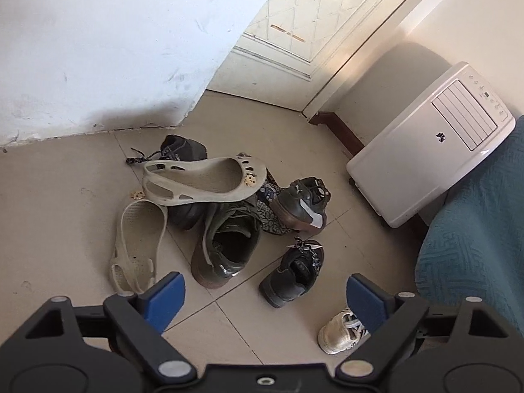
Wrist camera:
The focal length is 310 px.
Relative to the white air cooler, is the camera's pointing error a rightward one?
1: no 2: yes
1
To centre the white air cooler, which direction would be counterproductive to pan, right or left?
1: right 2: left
2
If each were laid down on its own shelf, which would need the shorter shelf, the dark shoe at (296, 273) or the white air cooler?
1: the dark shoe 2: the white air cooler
1
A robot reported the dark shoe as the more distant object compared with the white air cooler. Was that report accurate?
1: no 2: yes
1
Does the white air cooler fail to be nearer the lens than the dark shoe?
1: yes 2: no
1
